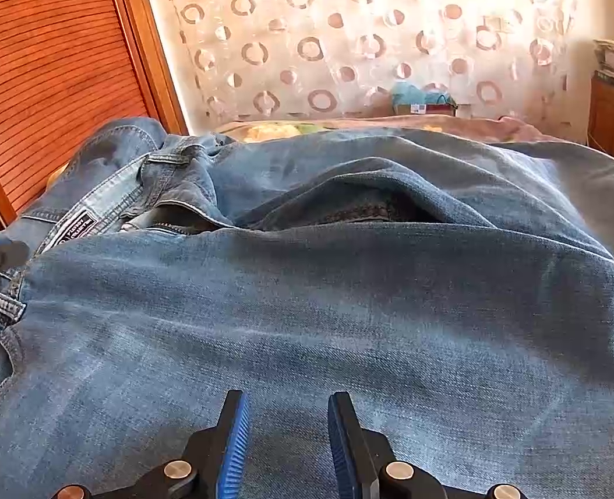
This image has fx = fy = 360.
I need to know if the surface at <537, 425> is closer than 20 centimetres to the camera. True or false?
true
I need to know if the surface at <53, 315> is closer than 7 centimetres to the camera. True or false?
false
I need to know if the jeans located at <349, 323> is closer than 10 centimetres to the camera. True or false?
false
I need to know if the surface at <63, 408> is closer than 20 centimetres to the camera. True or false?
true
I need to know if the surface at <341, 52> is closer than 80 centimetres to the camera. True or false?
false
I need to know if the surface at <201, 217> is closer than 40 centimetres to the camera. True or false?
true
